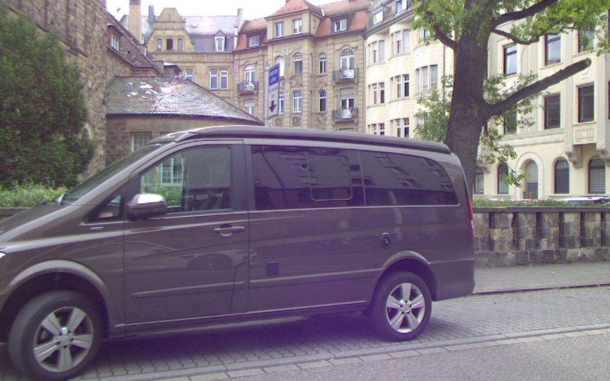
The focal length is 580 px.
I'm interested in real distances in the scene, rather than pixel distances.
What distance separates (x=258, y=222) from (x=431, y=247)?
1916 mm

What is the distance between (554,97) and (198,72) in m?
38.3

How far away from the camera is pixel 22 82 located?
44.9ft

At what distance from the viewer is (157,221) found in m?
4.71

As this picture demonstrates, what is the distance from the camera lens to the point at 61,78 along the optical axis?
579 inches

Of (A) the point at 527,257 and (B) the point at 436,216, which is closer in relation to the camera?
(B) the point at 436,216

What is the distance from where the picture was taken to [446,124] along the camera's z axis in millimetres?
16585

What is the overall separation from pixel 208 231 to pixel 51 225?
4.02ft

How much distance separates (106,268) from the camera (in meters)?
4.49

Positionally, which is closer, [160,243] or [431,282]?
[160,243]

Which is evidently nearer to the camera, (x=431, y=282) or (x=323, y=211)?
(x=323, y=211)

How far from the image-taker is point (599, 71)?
30118mm

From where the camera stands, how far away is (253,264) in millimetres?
4972

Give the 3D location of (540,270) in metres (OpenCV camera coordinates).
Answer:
(4.12, 1.35, 10.20)

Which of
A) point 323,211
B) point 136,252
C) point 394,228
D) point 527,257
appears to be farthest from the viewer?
point 527,257

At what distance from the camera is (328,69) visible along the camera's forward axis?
5598cm

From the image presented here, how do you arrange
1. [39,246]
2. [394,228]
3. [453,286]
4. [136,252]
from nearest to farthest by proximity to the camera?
[39,246], [136,252], [394,228], [453,286]

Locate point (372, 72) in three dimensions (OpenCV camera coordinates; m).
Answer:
(5.95, -10.07, 51.42)

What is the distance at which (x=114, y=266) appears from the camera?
4.53 meters

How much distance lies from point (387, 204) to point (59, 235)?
9.82 feet

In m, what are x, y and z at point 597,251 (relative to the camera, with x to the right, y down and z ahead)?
(6.18, 1.23, 12.31)

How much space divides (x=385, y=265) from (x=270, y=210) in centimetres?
139

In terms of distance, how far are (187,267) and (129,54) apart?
1373 inches
